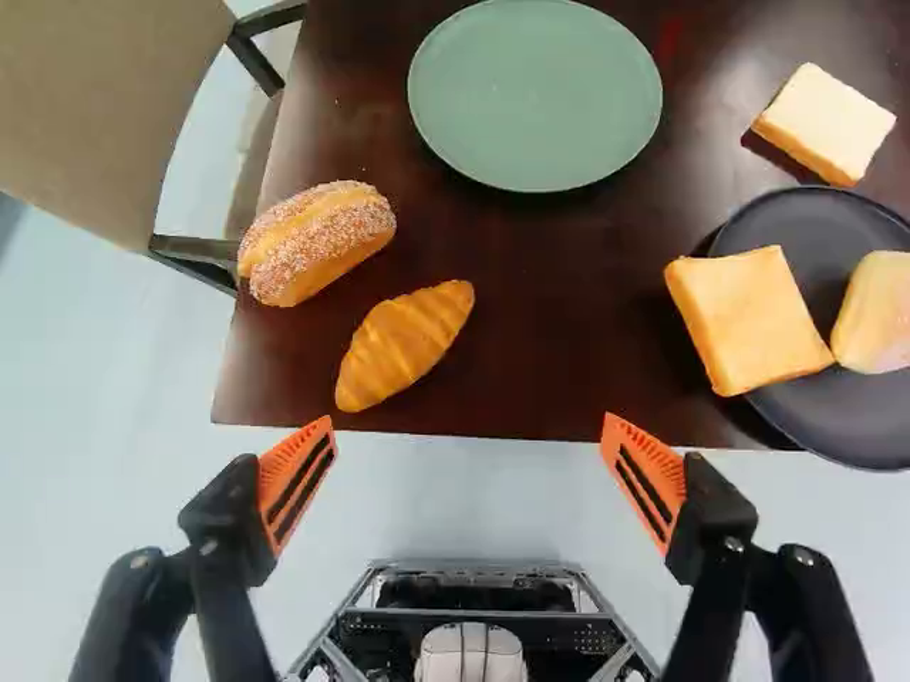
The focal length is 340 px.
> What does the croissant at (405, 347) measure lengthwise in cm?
13.7
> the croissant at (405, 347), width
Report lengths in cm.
6.5
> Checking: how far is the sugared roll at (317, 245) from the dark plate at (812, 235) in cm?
43.6
